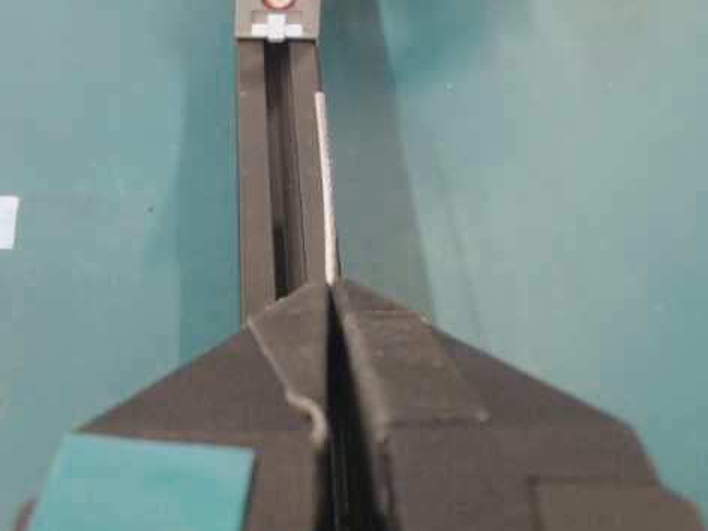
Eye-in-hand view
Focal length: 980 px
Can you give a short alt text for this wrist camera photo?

Gripper over a grooved bar on a teal surface

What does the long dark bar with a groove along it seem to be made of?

It looks like metal, possibly with a dark coating.

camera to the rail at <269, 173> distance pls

20.6 centimetres

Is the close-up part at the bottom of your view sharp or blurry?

Somewhat blurry

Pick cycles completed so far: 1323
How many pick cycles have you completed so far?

1323 pick cycles

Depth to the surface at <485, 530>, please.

7.1 centimetres

